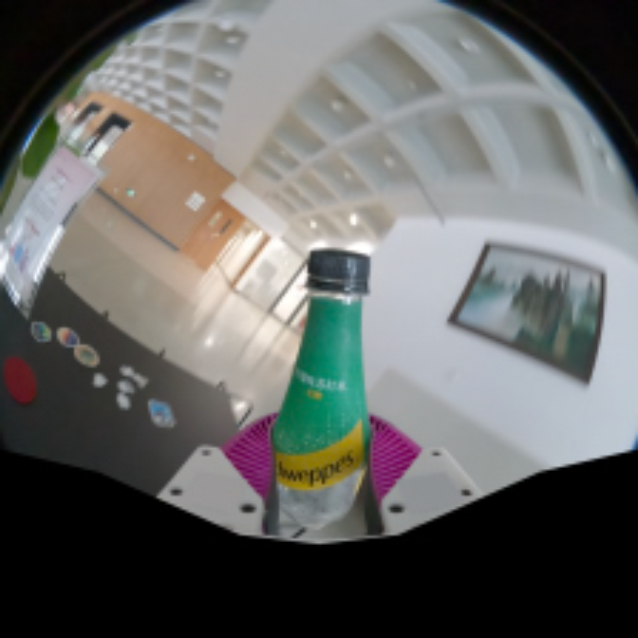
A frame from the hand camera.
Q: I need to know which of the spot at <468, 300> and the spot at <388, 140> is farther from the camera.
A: spot at <388, 140>
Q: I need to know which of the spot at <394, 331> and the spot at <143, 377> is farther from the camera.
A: spot at <394, 331>
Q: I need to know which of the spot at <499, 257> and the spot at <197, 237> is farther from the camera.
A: spot at <197, 237>
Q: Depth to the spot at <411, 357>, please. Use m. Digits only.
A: 2.39
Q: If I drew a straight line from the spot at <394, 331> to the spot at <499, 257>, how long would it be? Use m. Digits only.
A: 1.49
